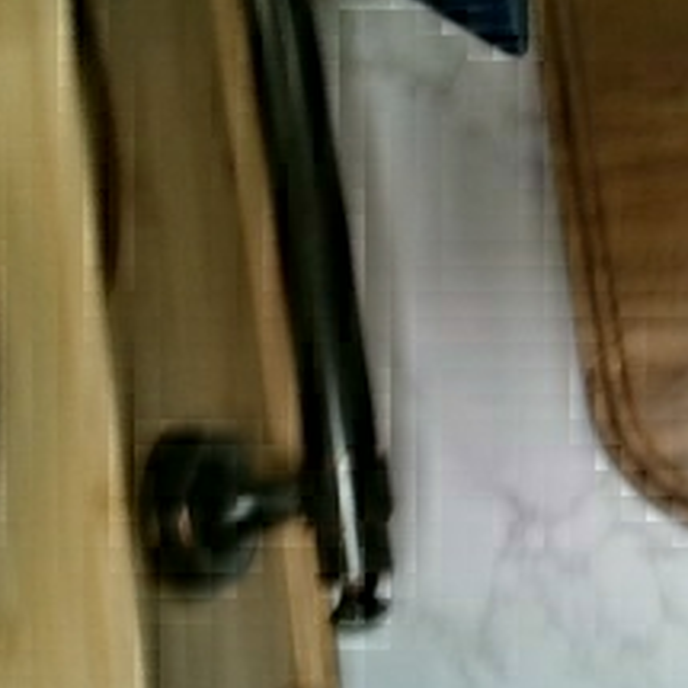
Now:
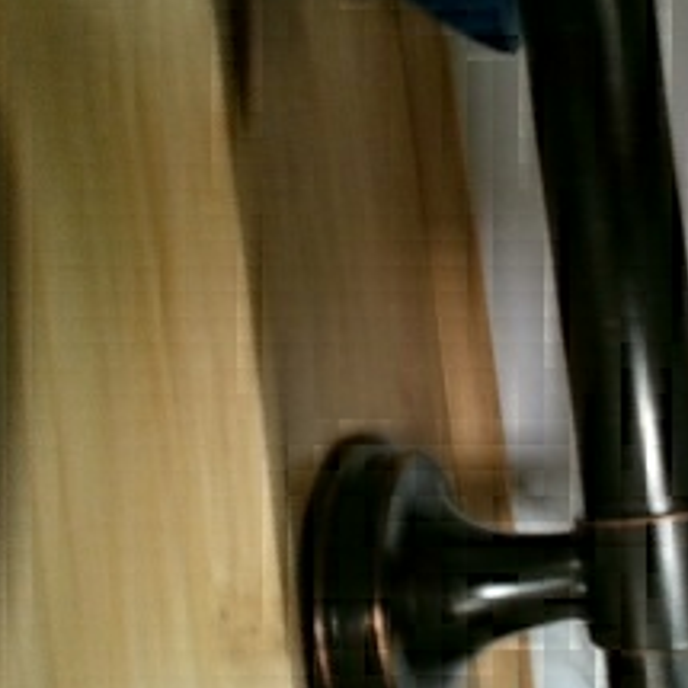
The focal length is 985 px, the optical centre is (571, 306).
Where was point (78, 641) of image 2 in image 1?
[29, 505]
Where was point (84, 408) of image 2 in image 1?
[34, 399]
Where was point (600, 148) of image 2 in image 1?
[308, 270]
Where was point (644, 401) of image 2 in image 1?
[330, 400]
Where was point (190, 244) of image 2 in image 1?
[83, 324]
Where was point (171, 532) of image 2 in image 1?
[72, 454]
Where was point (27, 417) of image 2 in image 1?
[8, 404]
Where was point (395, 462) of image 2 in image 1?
[204, 436]
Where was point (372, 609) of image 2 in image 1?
[179, 503]
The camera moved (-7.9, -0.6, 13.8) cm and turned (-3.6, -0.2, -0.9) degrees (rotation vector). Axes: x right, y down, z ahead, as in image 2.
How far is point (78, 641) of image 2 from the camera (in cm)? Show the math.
Match in image 1: (29, 505)
Lens distortion: small
Corrected for the turn = (29, 505) rotated by (3.6, 0.2, 0.9) degrees = (36, 433)
Shift in y = 433 - 641 = -208 px
Pixels from centre = 433 - 306 = 127 px
Depth = (focal length * move down - pixels from centre * move ahead) / shift = (985 * (-0.6) - 127 * 13.8) / (-208) = (-591 - 1752.6) / (-208) = -2343.6 / (-208) = 11.3 cm
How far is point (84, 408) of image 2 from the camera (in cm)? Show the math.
Match in image 1: (34, 399)
Lens distortion: small
Corrected for the turn = (34, 399) rotated by (3.6, 0.2, 0.9) degrees = (40, 328)
Shift in y = 328 - 408 = -80 px
Pixels from centre = 328 - 306 = 22 px
Depth = (focal length * move down - pixels from centre * move ahead) / shift = (985 * (-0.6) - 22 * 13.8) / (-80) = (-591 - 303.6) / (-80) = -894.6 / (-80) = 11.2 cm
